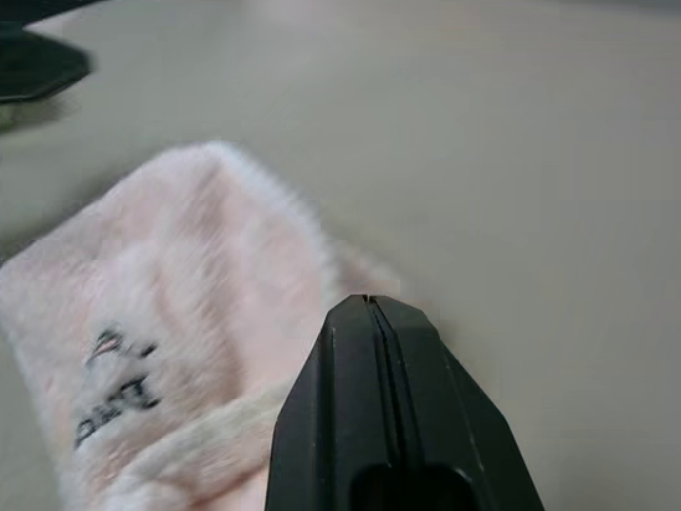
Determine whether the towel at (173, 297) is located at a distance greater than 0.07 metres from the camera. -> Yep
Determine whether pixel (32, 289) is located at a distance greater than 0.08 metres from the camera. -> Yep
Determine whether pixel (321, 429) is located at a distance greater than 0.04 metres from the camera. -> Yep
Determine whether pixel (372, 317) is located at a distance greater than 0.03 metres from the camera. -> Yep
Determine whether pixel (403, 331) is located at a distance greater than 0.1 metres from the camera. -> Nope
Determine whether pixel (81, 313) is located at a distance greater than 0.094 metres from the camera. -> Yep
